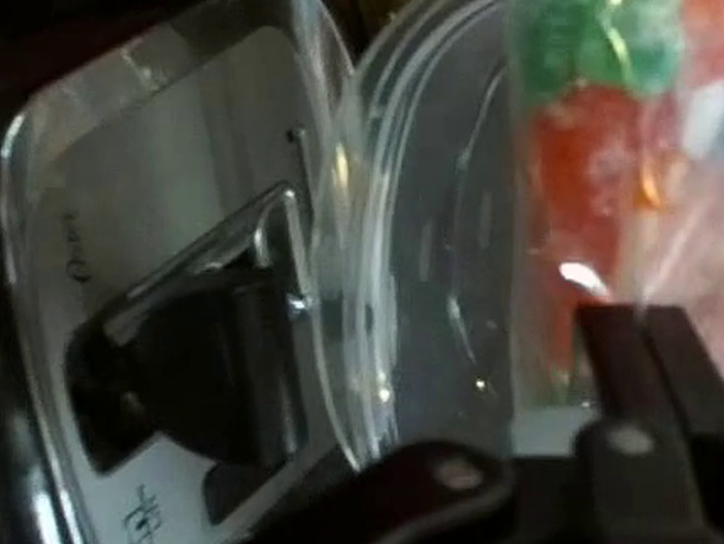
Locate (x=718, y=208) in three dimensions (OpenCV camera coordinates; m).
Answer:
(0.050, -0.009, 0.171)

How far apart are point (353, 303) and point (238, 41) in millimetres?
68

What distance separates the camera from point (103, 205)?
228 mm

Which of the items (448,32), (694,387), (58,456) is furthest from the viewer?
(448,32)

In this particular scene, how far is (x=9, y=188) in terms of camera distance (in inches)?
8.17

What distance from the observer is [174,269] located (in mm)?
250

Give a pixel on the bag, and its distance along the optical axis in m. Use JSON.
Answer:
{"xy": [659, 71], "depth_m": 0.165}

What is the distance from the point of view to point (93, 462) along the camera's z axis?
0.747 ft

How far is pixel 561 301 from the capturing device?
17.5cm

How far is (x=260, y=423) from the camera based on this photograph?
0.763ft

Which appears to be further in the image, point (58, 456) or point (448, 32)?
point (448, 32)

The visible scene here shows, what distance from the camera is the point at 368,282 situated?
295mm

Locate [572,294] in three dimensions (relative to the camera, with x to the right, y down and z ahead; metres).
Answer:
(0.030, 0.003, 0.174)

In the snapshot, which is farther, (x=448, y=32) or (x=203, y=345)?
(x=448, y=32)

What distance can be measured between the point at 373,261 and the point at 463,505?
0.18 m

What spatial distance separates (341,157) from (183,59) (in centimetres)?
5.5

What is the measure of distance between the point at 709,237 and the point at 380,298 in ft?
0.44

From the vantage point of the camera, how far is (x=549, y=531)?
0.399 feet
